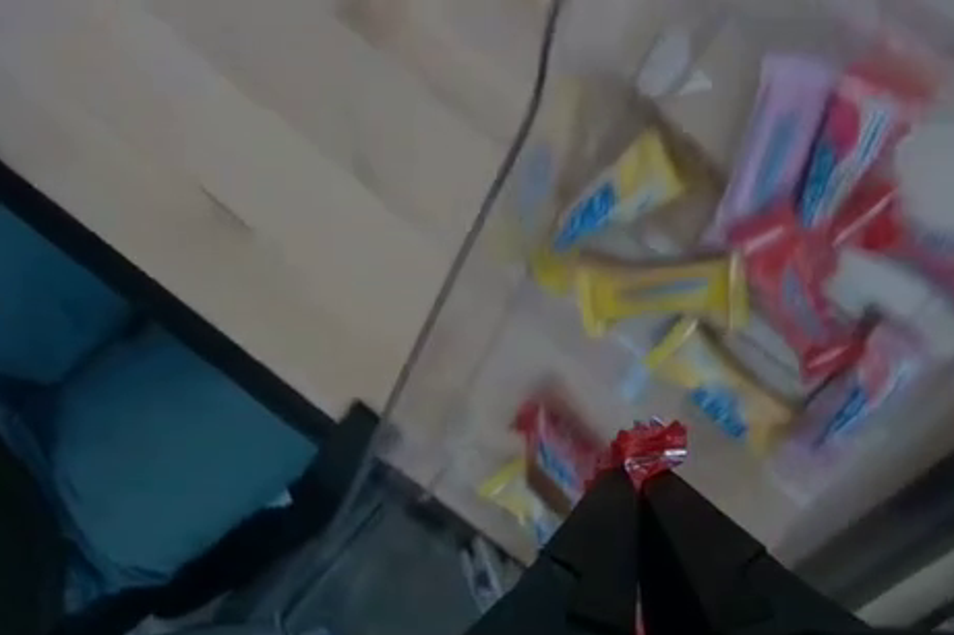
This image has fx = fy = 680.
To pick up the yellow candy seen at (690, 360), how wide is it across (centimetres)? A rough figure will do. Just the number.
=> 2
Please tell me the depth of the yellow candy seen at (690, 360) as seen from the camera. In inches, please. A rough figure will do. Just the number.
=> 10
